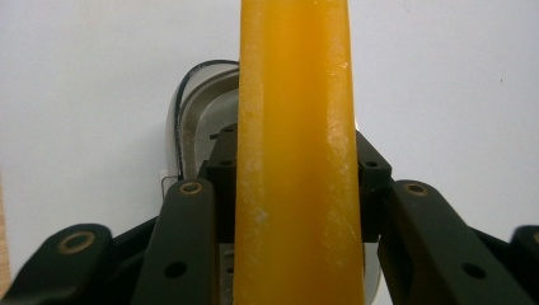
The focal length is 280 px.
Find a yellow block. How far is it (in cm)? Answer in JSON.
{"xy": [298, 263], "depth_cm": 7.0}
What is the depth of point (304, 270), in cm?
6.9
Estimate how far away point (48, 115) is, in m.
0.15
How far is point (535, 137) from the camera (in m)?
0.23
